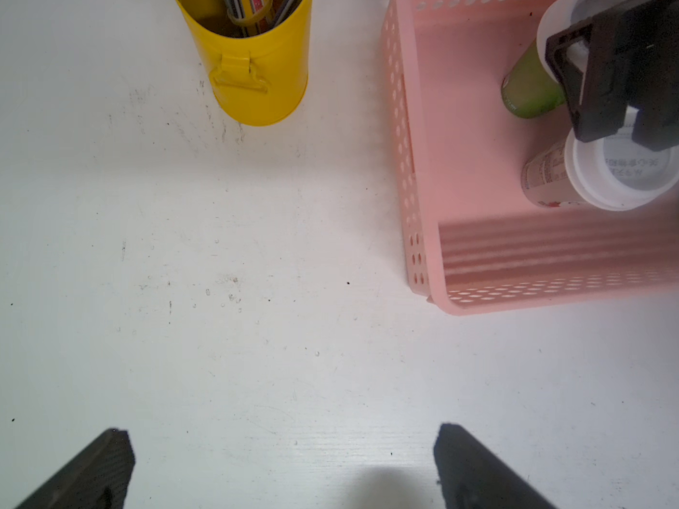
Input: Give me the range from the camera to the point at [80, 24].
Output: 27.5 cm
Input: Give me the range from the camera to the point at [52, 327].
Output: 25.8 cm
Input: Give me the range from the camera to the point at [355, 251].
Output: 30.3 cm
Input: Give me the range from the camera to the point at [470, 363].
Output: 31.3 cm
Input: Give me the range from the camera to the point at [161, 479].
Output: 26.6 cm
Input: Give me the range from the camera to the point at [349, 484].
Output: 29.1 cm
